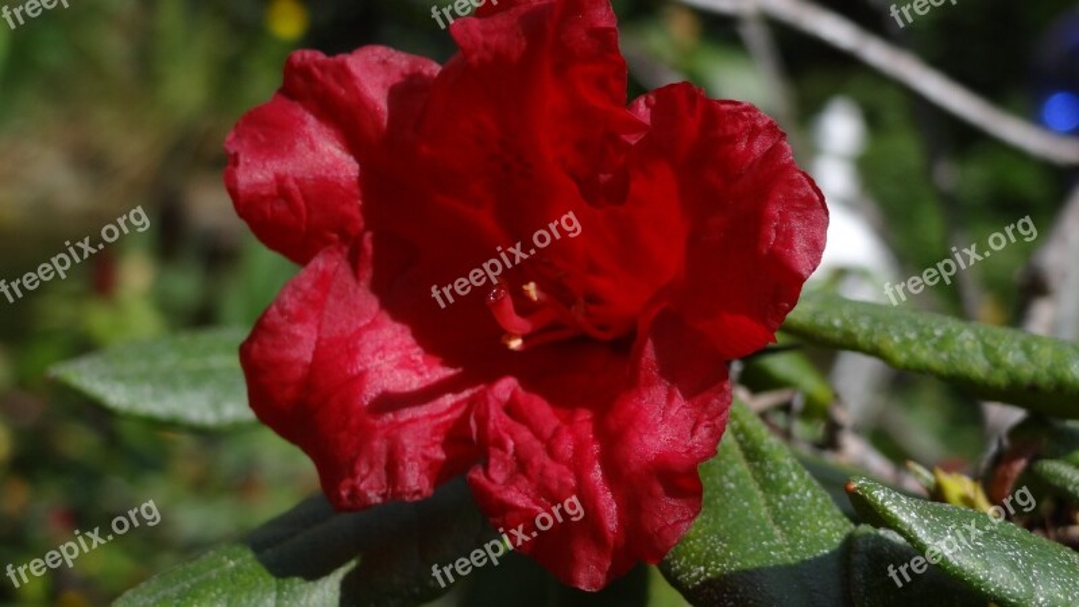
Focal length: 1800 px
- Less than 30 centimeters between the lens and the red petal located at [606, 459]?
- Yes
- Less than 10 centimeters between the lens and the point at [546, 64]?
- No
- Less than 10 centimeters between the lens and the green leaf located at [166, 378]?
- No
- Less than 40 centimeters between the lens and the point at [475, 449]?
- Yes
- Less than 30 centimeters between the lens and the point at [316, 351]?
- Yes
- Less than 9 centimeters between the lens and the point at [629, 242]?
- No
